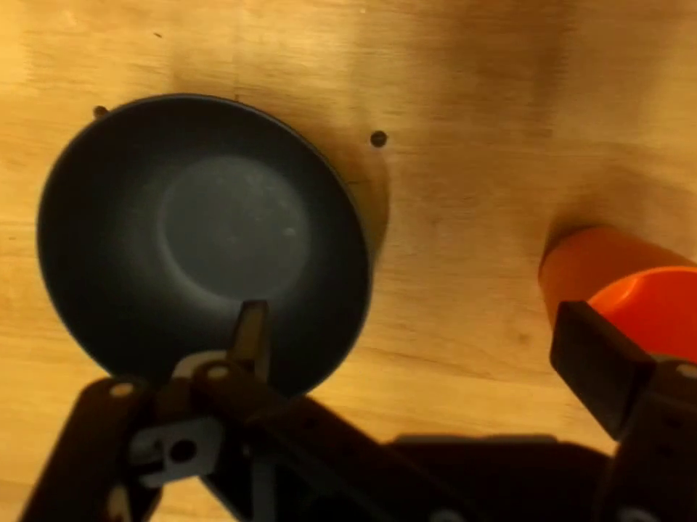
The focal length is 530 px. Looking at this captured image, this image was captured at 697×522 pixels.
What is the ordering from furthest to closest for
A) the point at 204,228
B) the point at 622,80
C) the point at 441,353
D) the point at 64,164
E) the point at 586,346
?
1. the point at 441,353
2. the point at 204,228
3. the point at 622,80
4. the point at 64,164
5. the point at 586,346

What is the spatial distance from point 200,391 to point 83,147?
0.623 feet

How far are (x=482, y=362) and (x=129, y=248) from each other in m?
0.232

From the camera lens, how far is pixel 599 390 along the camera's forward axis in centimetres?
14.1

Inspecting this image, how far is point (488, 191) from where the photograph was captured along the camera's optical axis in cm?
30.5

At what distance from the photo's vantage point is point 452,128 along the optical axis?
0.294 m

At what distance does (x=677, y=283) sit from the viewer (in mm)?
280

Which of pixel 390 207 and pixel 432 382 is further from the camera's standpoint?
pixel 432 382

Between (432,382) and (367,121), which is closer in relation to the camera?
(367,121)

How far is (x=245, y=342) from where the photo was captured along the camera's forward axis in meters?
0.128

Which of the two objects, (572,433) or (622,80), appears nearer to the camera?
(622,80)

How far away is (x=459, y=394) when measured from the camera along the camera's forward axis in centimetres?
35.7

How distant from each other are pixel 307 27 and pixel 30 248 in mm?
230

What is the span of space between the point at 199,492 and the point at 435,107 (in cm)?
33.5

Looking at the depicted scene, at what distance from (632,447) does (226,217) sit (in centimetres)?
26.7

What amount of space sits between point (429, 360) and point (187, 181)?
0.189m

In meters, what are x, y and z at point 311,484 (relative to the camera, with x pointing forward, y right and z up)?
(0.082, -0.006, -0.035)

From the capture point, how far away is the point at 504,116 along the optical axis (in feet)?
0.950

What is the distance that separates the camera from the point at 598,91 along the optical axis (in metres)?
0.282

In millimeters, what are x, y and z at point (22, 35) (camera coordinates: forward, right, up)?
(291, -184, 127)

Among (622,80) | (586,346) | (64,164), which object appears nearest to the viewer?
(586,346)

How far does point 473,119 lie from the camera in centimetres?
29.1

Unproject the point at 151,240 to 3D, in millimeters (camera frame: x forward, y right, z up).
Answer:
(325, -123, 13)
